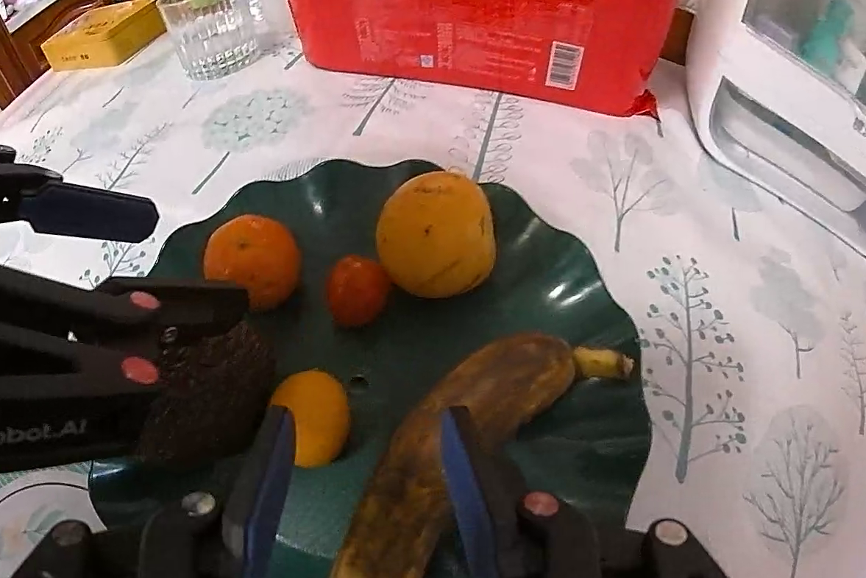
Would the yellow box at (101, 37) be cut away before the middle if you cropped the photo bit by bit from its right side?
1) yes 2) no
2

If I pad the canvas so the yellow box at (101, 37) ends up centred, which side needs the extra padding, left or right?
1) left 2) right
1

